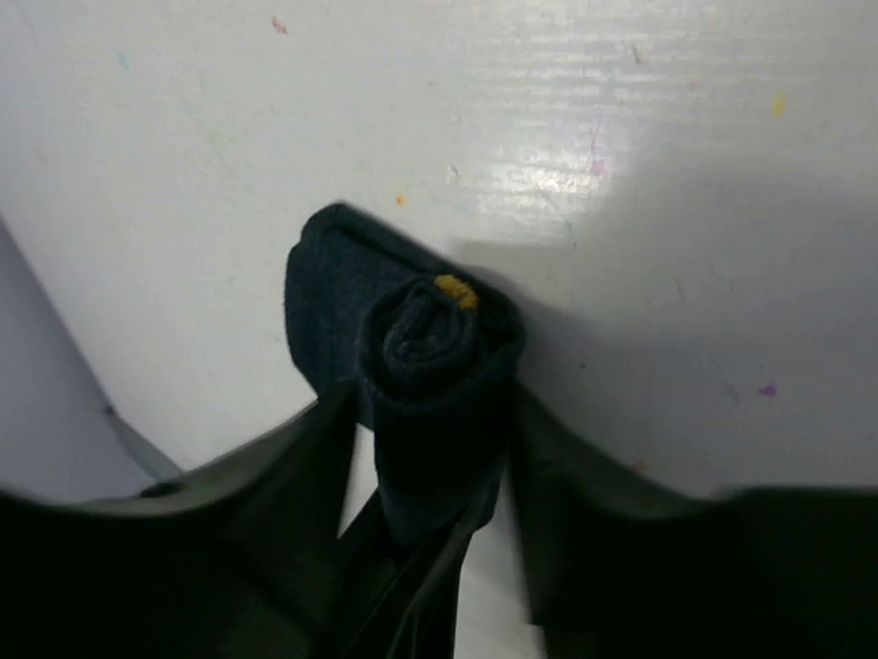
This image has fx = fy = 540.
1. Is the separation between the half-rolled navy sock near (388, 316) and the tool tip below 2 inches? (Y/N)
Y
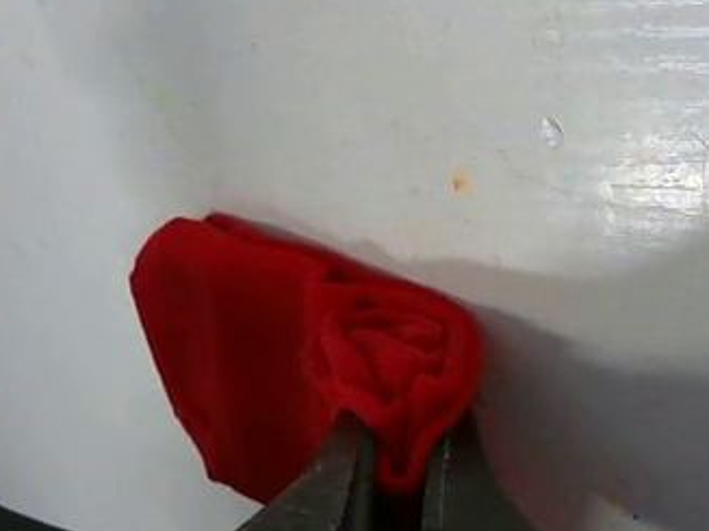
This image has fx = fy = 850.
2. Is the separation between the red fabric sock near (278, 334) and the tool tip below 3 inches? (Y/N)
Y
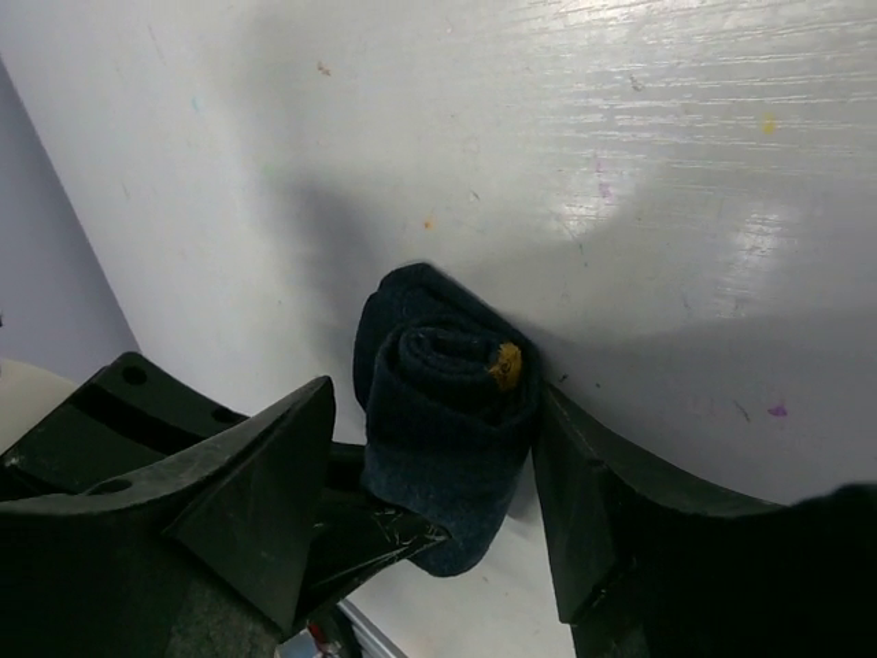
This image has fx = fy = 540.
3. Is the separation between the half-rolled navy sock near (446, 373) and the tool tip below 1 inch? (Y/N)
Y
